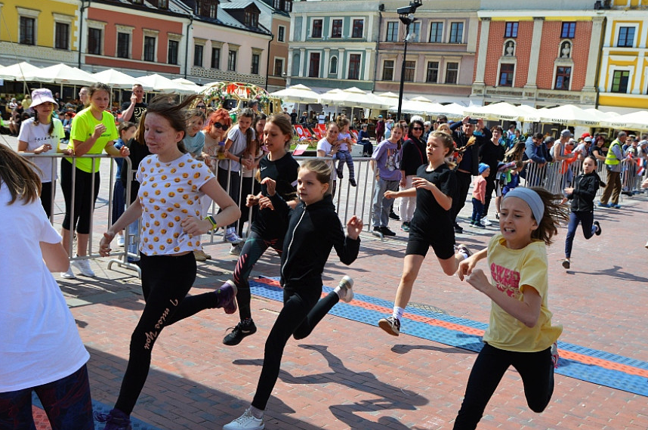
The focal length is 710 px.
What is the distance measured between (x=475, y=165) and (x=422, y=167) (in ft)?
18.2

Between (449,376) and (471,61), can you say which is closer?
(449,376)

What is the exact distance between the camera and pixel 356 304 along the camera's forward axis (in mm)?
7508

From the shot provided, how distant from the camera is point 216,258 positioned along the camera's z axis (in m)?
8.96

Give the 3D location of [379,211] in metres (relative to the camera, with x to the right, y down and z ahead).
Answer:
(0.93, -0.06, 11.92)

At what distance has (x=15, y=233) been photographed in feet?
8.24

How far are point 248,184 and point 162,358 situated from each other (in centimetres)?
477

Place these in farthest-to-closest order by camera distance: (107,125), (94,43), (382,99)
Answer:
(94,43) → (382,99) → (107,125)

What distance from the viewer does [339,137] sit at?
37.6ft

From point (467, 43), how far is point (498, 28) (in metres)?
2.74

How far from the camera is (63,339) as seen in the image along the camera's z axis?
262cm

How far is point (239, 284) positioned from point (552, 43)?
55194mm

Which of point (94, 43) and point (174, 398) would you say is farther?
point (94, 43)

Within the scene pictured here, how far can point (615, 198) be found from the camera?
65.3 feet

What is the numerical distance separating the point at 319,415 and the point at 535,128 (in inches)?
1936

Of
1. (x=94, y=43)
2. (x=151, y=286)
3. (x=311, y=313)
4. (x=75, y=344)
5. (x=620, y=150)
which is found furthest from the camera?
(x=94, y=43)

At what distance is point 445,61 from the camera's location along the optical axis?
59.9 meters

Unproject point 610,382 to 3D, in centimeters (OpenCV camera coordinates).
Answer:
(231, 135, 567)

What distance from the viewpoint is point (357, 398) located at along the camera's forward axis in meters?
4.96

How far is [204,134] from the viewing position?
9242 millimetres

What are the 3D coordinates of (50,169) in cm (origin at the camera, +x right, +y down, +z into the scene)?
(-274, -45, 719)

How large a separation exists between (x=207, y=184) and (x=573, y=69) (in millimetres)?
55777
